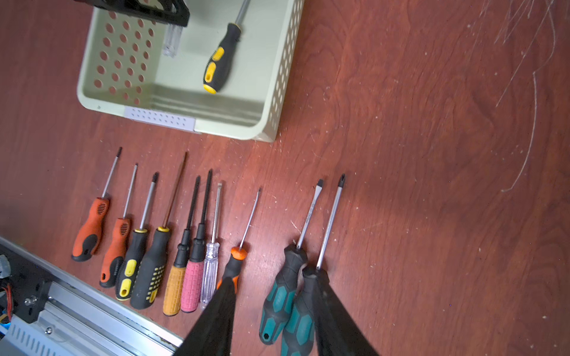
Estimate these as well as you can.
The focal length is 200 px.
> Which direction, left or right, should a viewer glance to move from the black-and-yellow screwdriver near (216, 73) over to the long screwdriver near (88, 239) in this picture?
left
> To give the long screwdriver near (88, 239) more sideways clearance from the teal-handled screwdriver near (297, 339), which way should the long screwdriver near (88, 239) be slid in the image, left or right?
left
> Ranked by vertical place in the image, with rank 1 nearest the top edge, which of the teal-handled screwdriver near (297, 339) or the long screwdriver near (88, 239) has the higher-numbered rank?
the teal-handled screwdriver
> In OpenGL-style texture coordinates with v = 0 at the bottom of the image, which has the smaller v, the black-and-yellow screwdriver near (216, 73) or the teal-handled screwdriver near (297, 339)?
the teal-handled screwdriver
